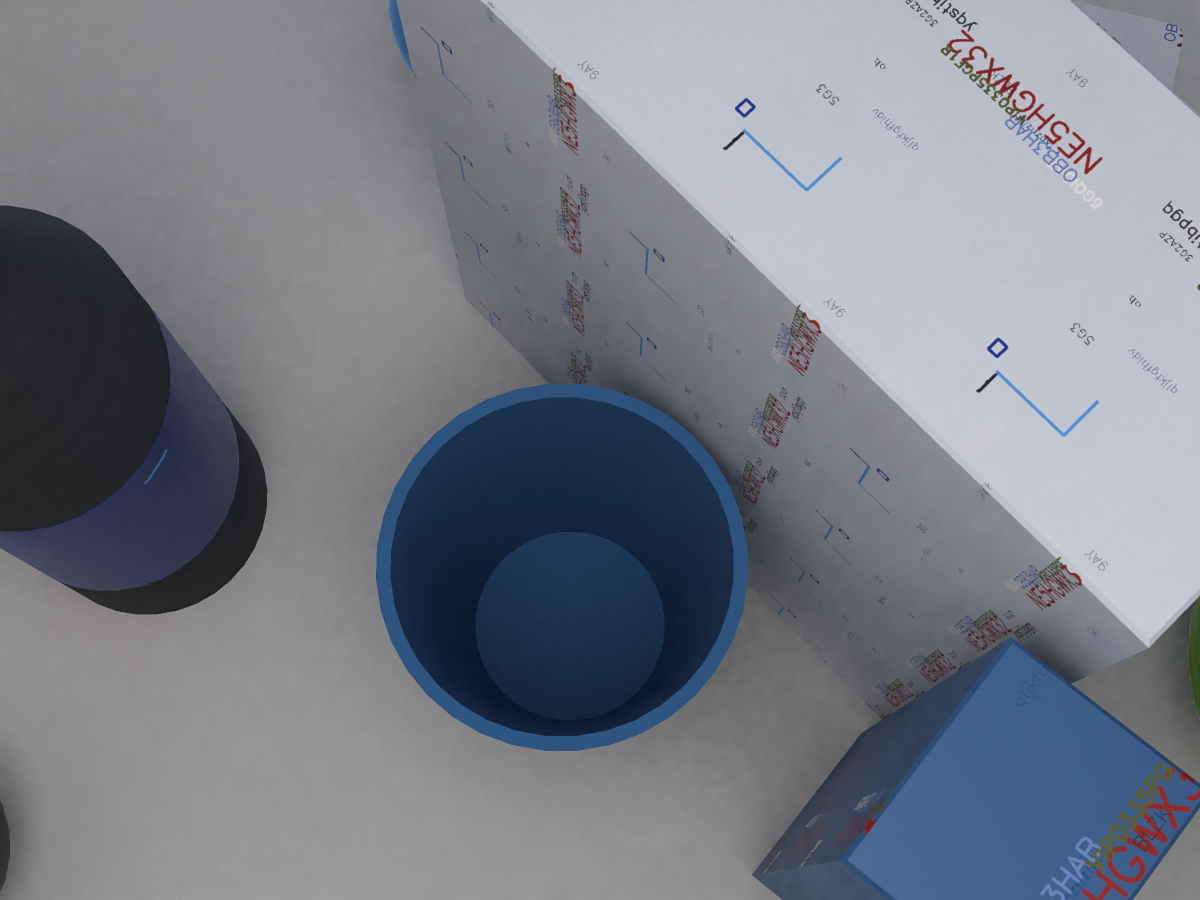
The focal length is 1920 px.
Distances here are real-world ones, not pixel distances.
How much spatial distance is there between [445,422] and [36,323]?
18.0 centimetres

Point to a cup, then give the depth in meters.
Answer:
(562, 567), 0.491 meters

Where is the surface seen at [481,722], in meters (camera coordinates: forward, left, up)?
(0.391, 0.024, -0.056)

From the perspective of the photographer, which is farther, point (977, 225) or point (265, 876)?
point (265, 876)

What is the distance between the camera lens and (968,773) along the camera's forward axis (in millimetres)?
301

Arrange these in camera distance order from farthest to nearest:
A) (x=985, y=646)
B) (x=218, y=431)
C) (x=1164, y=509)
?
(x=218, y=431) > (x=985, y=646) > (x=1164, y=509)

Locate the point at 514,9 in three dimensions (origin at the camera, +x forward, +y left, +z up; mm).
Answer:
(300, 13, 69)

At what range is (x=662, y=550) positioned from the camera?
0.467 metres

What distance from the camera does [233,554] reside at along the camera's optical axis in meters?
0.481

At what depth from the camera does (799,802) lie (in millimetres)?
482

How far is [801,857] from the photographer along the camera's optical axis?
1.221ft

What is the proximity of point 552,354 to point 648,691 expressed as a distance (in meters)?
0.086

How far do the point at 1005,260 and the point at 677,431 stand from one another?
0.126 m

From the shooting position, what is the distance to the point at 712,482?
1.319ft

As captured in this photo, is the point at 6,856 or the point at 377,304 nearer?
the point at 6,856

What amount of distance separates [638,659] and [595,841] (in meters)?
0.047

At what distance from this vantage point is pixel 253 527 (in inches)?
19.21

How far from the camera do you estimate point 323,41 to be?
52.9cm
